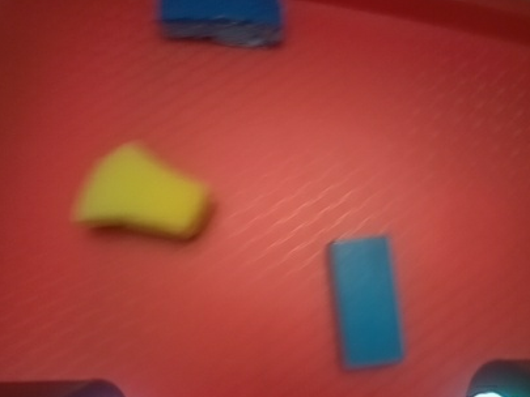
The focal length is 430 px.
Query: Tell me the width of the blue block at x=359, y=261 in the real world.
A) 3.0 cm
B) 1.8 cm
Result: A) 3.0 cm
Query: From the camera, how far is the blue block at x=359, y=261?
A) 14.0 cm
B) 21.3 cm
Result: B) 21.3 cm
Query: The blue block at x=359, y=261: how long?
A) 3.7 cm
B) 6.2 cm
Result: B) 6.2 cm
